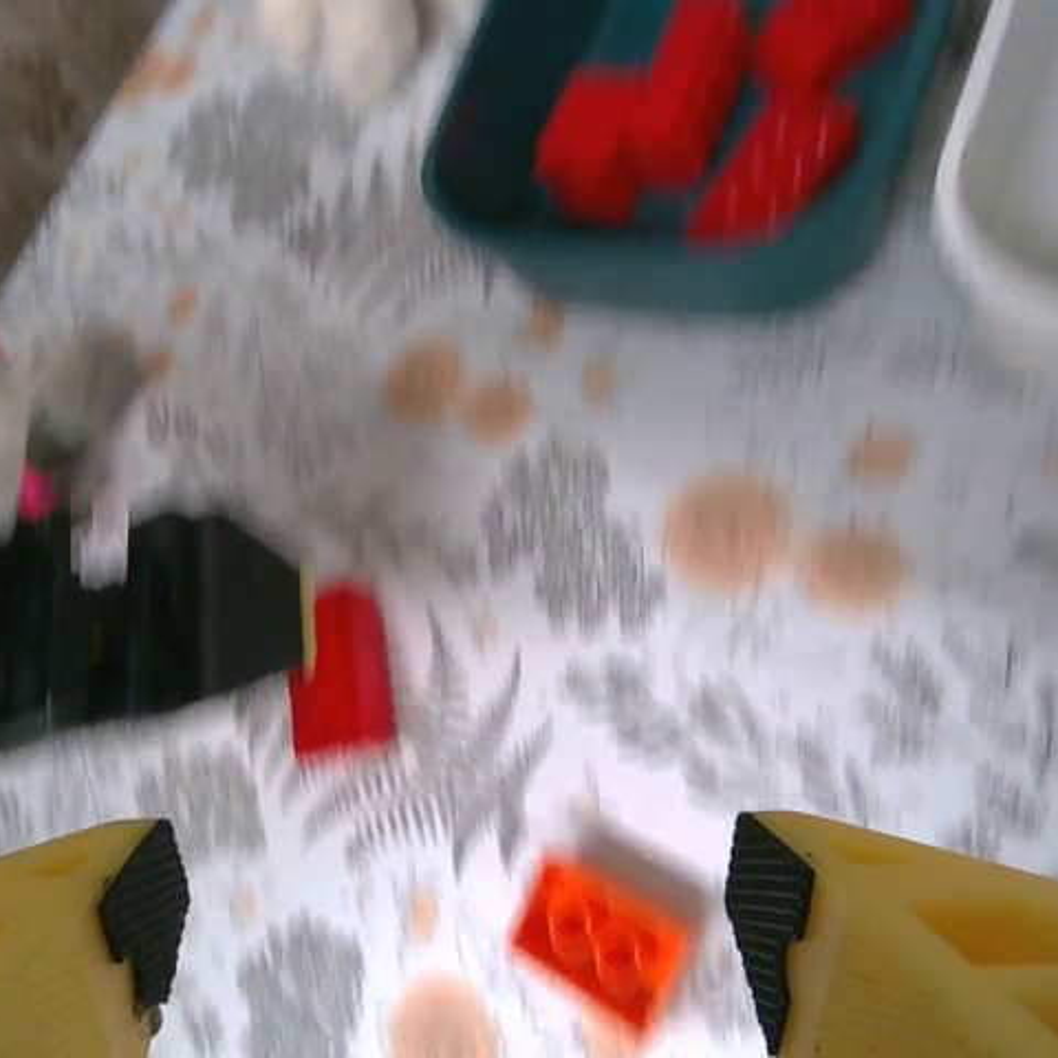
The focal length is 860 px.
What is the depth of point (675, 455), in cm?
30.7
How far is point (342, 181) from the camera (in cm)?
43.8
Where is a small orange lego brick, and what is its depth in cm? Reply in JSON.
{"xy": [607, 926], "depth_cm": 24.9}
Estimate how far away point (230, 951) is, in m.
0.33
